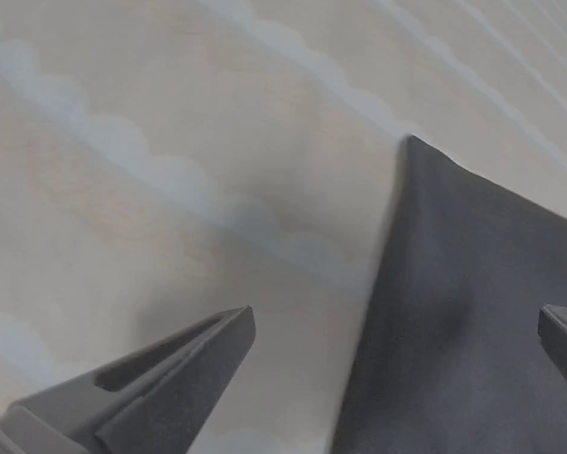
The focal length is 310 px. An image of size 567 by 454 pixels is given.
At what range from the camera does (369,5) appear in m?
0.147

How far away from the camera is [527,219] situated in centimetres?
14.8

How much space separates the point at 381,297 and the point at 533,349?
10.1 centimetres

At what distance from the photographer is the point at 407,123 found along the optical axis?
14.4 centimetres

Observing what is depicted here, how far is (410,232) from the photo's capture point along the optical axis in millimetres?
124

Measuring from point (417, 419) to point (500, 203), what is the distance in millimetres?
119

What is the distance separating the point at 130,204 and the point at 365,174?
0.310 feet

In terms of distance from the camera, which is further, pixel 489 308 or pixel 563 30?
pixel 563 30

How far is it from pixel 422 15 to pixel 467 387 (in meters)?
0.219

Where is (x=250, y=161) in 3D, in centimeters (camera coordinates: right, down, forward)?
(-1.3, -2.5, 12.2)

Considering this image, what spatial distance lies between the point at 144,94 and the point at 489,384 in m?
0.195

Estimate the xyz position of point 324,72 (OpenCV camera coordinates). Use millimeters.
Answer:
(16, -72, 134)

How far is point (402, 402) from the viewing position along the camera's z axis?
0.114 meters

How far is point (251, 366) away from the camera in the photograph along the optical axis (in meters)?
0.113

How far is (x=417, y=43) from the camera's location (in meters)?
0.153

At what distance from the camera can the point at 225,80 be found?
12.2 centimetres

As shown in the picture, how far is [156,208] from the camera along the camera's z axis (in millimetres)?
111

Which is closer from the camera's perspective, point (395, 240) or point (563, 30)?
point (395, 240)

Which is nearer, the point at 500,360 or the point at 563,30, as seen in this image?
the point at 500,360

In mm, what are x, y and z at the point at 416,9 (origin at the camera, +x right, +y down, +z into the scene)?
(78, -141, 157)

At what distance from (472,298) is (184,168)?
135 millimetres
